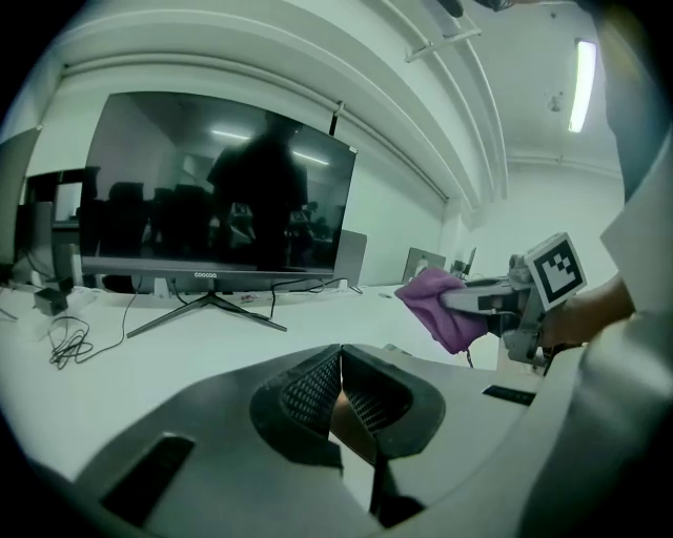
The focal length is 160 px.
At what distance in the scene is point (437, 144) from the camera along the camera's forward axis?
1028 millimetres

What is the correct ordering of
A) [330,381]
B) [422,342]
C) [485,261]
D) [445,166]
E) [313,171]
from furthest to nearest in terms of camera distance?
[485,261] → [445,166] → [422,342] → [313,171] → [330,381]

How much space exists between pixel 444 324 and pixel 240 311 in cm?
40.1

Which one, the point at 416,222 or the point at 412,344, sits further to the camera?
the point at 416,222

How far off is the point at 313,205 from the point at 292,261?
0.14m

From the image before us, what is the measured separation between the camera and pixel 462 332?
0.608ft

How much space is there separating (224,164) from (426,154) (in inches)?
56.88

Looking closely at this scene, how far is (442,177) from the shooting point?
131.2 cm

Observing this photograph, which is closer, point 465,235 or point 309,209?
point 309,209

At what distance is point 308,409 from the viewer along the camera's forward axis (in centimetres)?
6.6

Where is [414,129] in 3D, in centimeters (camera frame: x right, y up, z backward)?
(54.3, 97.7, -84.2)

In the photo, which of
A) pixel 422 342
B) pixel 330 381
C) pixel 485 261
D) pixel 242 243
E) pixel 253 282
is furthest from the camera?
pixel 485 261

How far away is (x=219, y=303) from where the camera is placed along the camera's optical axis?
0.33 m

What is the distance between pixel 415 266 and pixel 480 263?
1.99 metres

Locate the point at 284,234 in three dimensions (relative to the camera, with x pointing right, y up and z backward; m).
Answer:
(-0.116, 0.072, -0.332)

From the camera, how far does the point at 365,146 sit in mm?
882

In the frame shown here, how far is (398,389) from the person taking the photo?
0.06m

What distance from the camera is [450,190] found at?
4.994 ft

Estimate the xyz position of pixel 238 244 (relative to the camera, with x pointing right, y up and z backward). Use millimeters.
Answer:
(-198, 47, -284)

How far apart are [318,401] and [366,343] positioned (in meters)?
0.29

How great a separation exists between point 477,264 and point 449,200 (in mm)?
1145

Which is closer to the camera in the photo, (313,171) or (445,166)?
(313,171)

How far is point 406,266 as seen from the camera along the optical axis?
3.085ft
